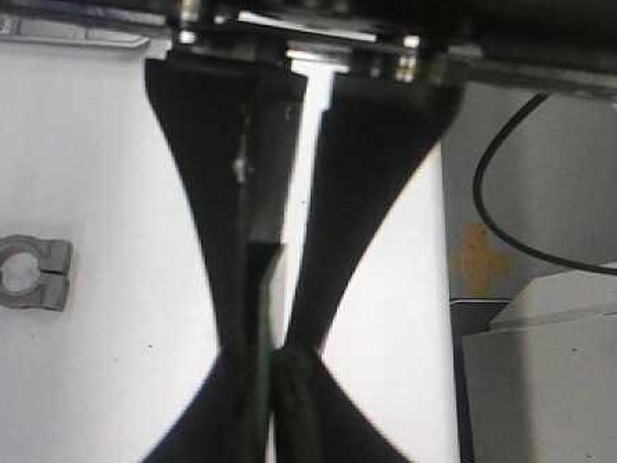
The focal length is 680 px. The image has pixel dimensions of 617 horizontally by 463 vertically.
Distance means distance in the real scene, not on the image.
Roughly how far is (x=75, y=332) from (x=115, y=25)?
0.897 ft

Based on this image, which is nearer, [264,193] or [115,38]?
[264,193]

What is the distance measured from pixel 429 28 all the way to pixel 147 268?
295 mm

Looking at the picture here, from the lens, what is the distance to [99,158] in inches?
15.76

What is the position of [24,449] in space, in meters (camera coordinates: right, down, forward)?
(-0.145, 0.112, 0.340)

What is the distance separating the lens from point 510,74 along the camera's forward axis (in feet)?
0.39

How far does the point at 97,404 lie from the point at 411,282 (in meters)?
0.18

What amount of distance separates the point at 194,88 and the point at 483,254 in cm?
109.1

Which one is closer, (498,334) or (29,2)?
(29,2)

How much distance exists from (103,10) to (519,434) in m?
0.81

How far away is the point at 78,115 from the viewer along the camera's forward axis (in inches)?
16.10

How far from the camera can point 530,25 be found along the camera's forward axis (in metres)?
0.11

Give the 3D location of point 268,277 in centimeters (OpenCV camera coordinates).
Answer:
(-0.8, 0.9, 13.4)

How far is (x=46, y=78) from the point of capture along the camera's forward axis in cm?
41.6

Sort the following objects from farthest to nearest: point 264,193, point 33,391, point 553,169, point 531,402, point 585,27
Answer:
point 553,169 > point 531,402 > point 33,391 > point 264,193 > point 585,27

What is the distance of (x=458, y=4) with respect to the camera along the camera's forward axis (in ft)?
0.35

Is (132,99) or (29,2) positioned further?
(132,99)

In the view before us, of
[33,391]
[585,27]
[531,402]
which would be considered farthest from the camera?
[531,402]

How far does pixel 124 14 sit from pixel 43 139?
31.4 centimetres

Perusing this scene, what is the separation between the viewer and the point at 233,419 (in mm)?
91

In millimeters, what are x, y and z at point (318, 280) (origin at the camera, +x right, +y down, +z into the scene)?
(2, 10, 131)

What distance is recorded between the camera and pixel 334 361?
0.37 metres

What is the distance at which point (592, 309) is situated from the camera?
80.5cm
